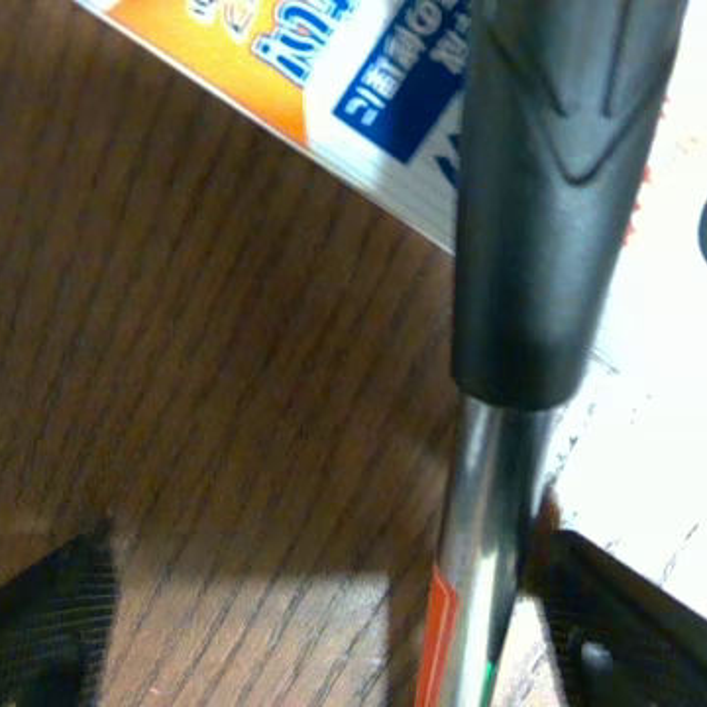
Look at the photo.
the screwdriver height off gripper centerline, wrist view (cm; use signs: + is down) ... -7
the screwdriver side relative to gripper (left/right) ... right
